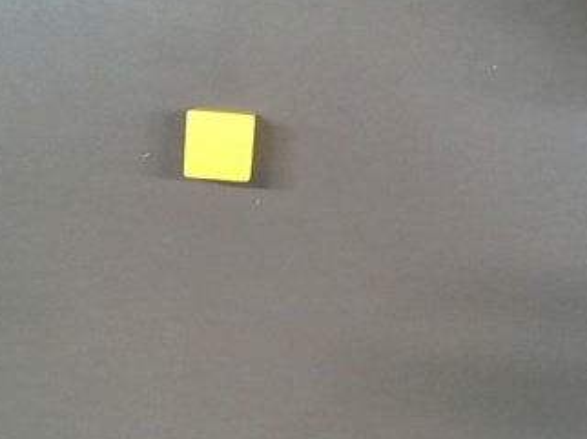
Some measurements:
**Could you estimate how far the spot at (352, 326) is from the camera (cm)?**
60 cm.

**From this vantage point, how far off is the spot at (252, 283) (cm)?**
59 cm from the camera.

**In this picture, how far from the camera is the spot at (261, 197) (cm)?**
I'd estimate 58 cm.

